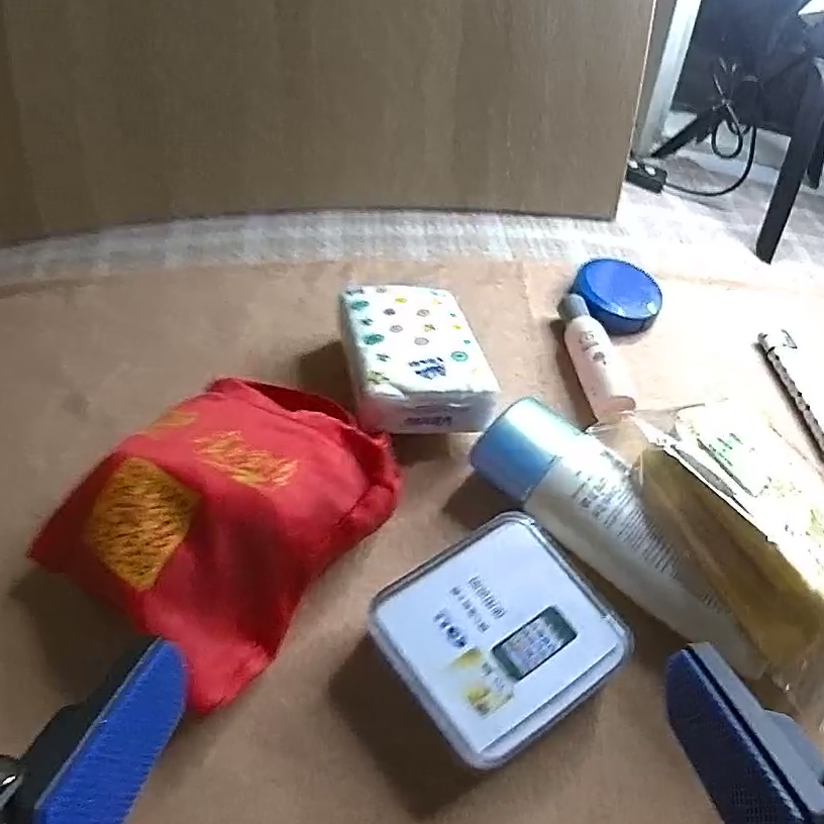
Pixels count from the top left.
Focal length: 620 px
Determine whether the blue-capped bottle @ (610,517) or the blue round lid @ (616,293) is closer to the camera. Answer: The blue-capped bottle is nearer the lens.
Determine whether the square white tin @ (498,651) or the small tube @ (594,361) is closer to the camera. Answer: The square white tin is nearer the lens.
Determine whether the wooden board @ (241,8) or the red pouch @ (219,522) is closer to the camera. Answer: The red pouch is nearer the lens.
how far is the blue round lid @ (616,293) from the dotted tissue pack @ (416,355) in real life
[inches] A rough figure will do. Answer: About 5 inches apart.
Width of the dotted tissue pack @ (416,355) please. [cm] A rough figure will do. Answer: Best guess: 6 centimeters.
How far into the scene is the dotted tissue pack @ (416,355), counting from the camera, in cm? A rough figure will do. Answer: Approximately 25 centimeters.
